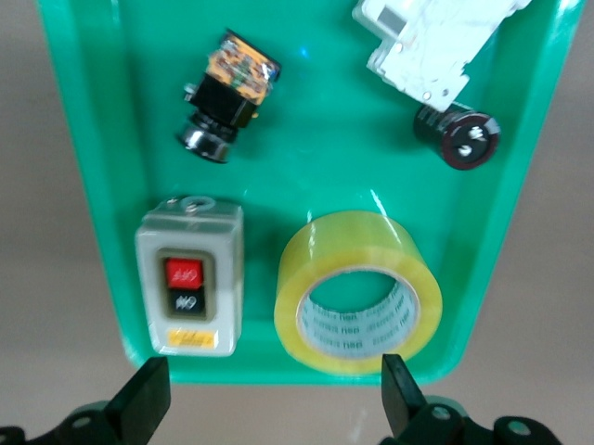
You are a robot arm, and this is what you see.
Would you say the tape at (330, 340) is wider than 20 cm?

no

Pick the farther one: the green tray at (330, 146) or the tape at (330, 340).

the tape

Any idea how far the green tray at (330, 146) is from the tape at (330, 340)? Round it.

14 cm

